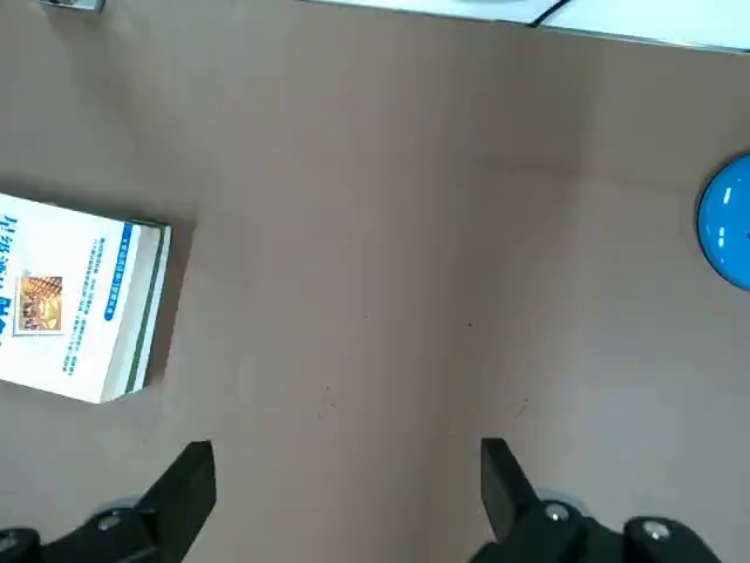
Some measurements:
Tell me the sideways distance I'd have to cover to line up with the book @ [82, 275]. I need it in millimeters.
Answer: 263 millimeters left to line up with the book @ [82, 275].
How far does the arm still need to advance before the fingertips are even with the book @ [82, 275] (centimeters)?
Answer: Estimated 26.3 centimeters.
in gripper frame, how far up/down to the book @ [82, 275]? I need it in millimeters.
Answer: For the arm to point straight at the book @ [82, 275], its up/down shift in the gripper's own frame is 32 millimeters up.
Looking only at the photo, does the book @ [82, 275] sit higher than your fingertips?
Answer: Yes.
